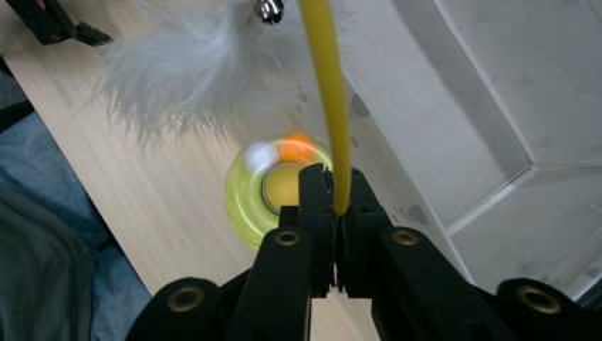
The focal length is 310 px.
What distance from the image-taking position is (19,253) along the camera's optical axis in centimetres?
33.6

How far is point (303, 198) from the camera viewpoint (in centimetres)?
9.2

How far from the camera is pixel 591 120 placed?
35.8cm

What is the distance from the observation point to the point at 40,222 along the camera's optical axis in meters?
0.373

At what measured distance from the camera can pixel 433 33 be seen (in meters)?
0.447

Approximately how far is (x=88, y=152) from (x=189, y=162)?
122 millimetres

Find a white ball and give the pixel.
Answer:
(260,155)

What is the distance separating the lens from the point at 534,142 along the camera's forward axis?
1.431 ft

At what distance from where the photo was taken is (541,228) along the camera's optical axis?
0.328m

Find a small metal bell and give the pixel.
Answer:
(270,7)

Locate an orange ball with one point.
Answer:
(297, 149)

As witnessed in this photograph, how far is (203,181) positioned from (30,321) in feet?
0.767

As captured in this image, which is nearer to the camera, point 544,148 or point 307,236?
point 307,236

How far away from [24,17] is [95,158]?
0.517ft

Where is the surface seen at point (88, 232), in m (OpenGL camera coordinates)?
(-0.303, -0.089, -0.438)

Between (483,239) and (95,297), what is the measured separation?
492mm

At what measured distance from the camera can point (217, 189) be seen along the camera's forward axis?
1.304 ft

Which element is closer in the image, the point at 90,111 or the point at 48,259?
the point at 48,259

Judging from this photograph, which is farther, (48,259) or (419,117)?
(419,117)

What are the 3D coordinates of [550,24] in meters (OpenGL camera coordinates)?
(0.282, 0.164, -0.346)
